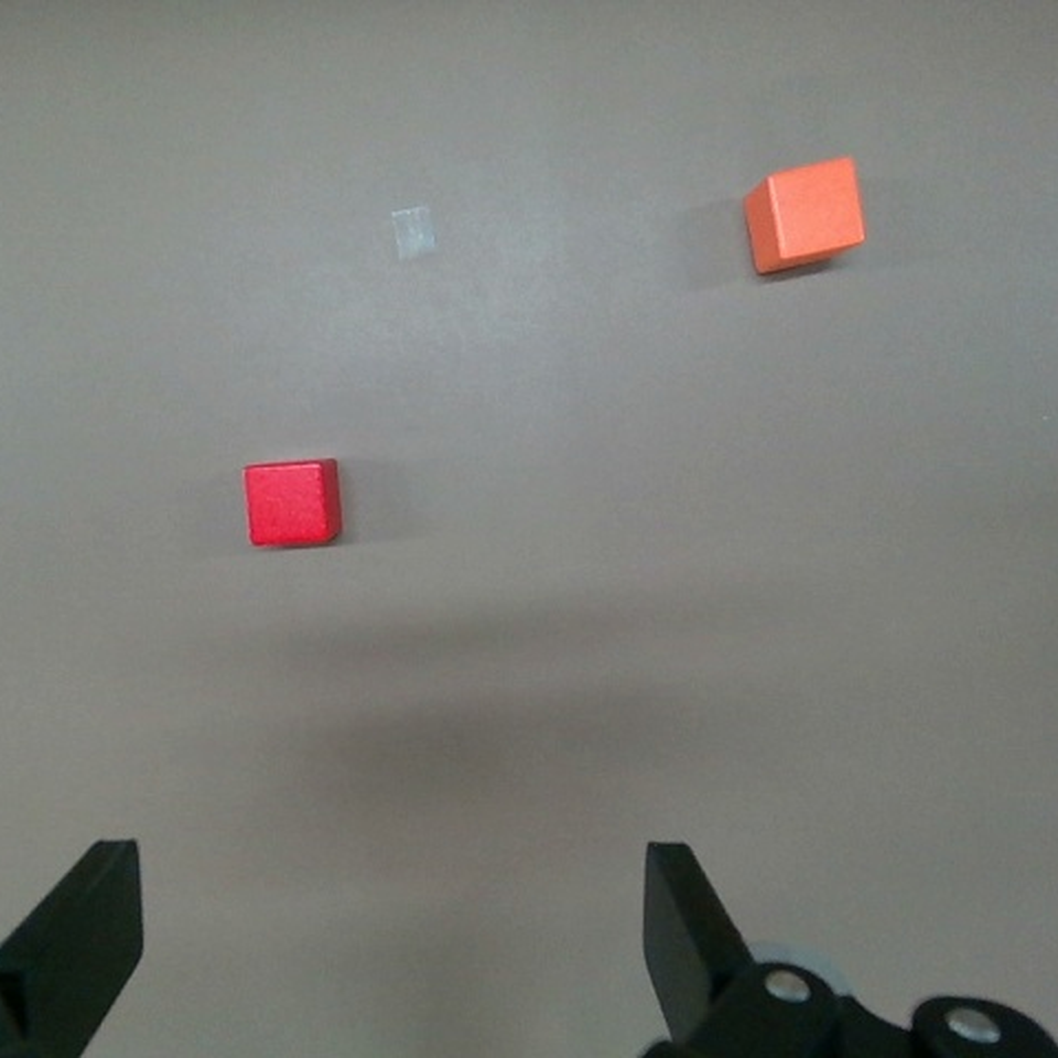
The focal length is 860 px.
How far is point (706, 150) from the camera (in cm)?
53.4
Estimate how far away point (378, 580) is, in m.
0.576
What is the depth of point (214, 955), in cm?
61.3
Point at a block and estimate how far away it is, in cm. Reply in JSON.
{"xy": [803, 210], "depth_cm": 49.2}
